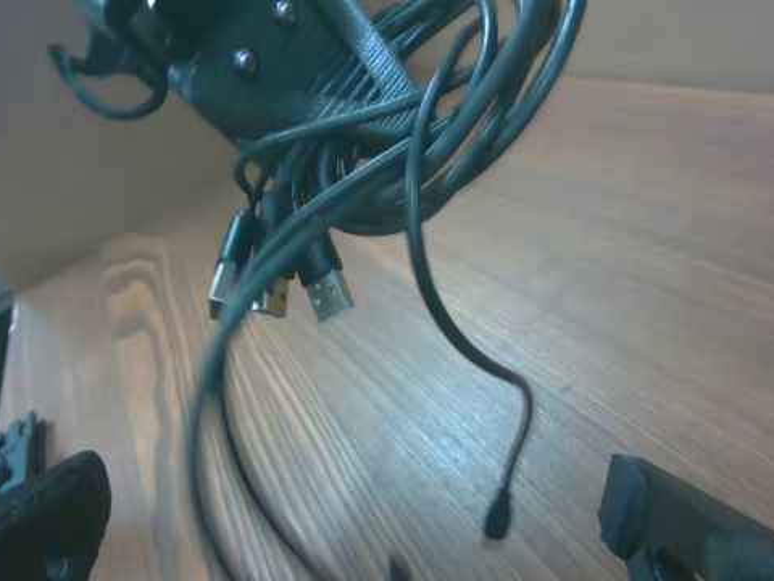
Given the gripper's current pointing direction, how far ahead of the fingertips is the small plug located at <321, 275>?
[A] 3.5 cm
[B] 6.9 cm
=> B
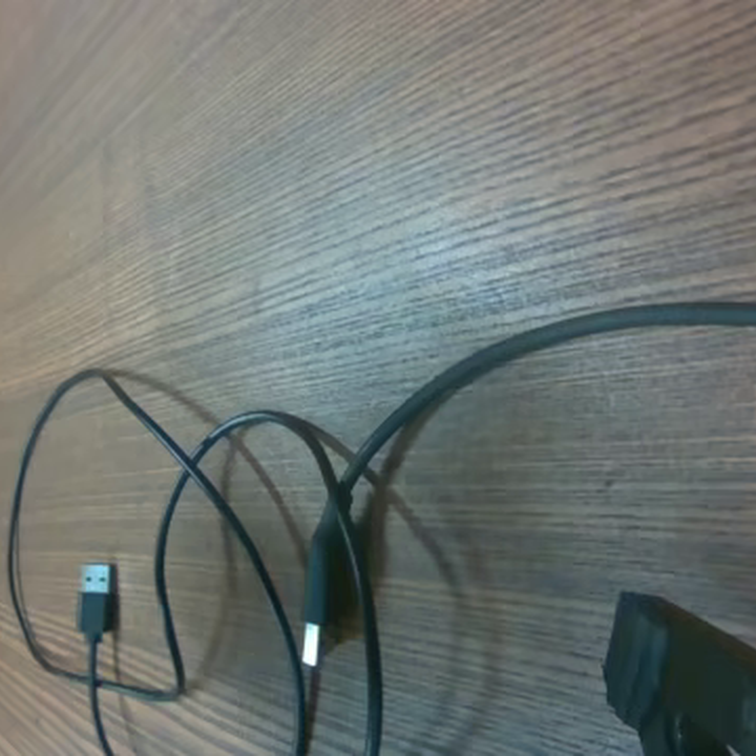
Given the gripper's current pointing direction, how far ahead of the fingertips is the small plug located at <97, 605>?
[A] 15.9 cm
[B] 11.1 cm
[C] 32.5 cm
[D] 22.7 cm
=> A
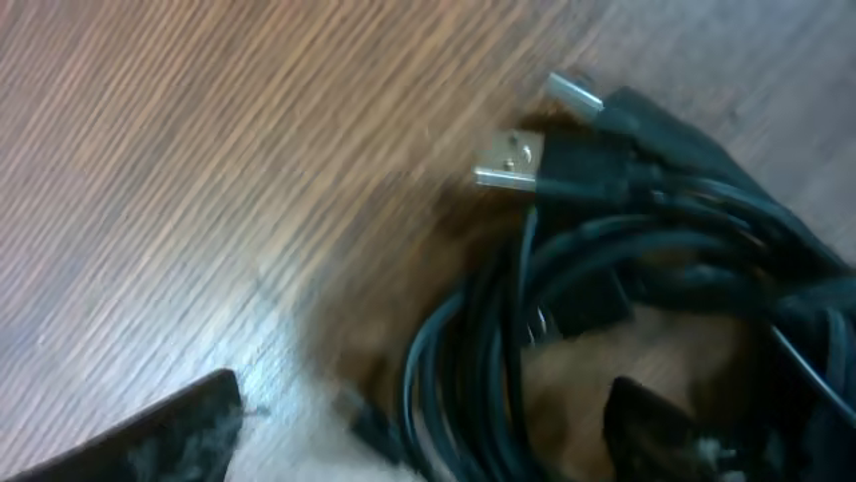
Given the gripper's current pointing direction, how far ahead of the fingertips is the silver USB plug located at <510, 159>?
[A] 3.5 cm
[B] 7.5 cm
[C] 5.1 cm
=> A
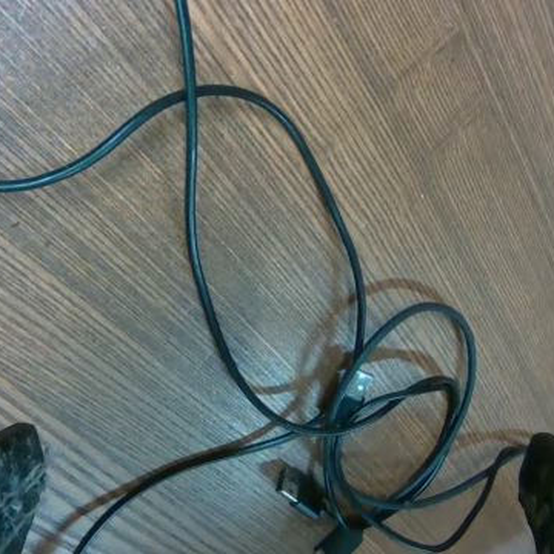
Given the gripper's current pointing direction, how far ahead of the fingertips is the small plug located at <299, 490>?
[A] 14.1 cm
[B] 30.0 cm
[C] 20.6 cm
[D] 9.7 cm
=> D
